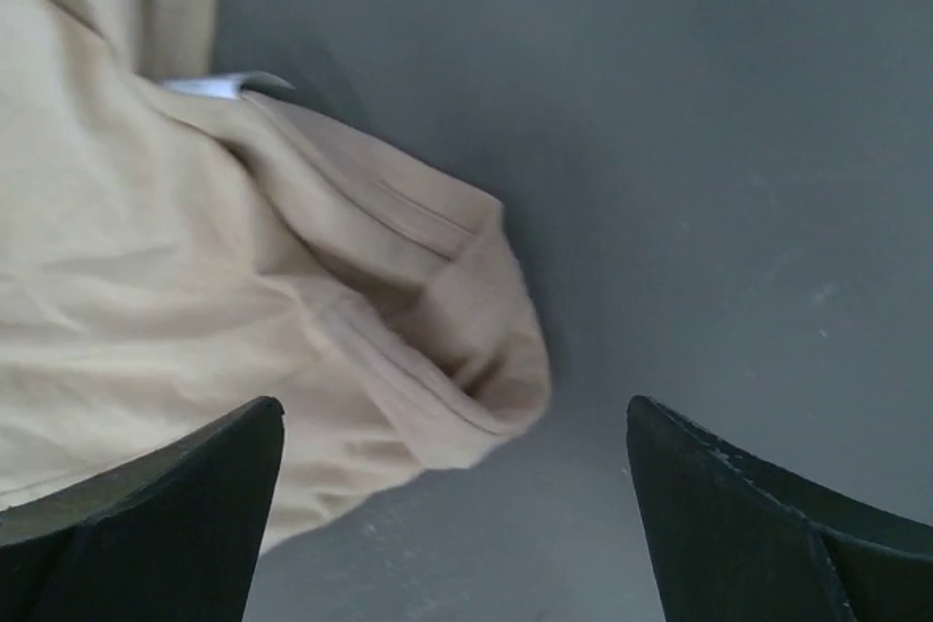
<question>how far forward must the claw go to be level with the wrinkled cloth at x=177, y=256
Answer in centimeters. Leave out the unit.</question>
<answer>8.2</answer>
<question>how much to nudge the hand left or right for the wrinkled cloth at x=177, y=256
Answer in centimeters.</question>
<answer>left 10.1</answer>
